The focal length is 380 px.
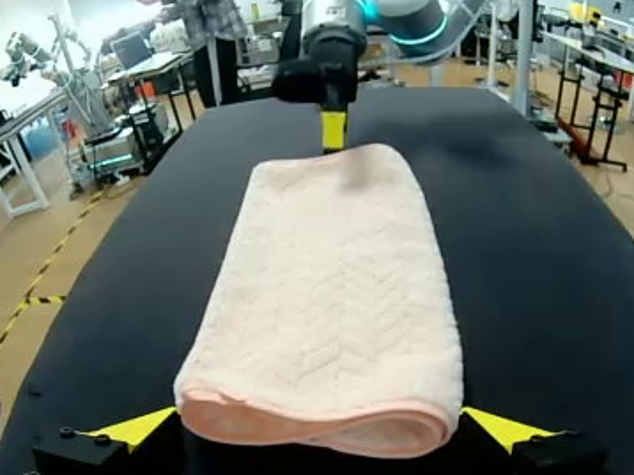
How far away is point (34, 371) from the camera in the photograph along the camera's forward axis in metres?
0.28

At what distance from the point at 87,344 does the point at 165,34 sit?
3.77m

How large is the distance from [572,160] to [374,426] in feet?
8.11

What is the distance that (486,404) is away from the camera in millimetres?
225

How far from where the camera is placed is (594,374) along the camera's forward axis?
22.3 centimetres

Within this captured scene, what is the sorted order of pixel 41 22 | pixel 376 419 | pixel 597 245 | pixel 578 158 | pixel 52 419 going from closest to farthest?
pixel 376 419 < pixel 52 419 < pixel 597 245 < pixel 578 158 < pixel 41 22

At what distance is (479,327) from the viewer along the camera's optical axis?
10.99 inches

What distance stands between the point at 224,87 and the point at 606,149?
243.3cm

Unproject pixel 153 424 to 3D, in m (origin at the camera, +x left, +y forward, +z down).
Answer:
(0.046, 0.088, 0.051)

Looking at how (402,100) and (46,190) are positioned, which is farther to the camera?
(46,190)

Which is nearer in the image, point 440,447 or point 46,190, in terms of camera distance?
point 440,447

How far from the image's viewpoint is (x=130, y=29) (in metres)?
3.49

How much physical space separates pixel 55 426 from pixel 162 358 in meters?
0.12

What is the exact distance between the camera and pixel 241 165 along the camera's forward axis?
54.7cm

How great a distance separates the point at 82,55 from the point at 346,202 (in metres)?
2.95

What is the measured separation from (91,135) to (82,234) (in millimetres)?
877

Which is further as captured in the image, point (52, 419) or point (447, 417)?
point (52, 419)

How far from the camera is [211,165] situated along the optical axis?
1.851 feet

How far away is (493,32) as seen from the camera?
2.51 meters

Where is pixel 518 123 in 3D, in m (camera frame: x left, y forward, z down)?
(-0.367, 0.599, -0.217)

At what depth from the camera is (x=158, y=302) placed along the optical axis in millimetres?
340

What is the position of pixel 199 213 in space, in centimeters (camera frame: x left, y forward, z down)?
(14.8, 45.7, -3.2)

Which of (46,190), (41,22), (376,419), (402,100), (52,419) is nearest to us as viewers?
(376,419)
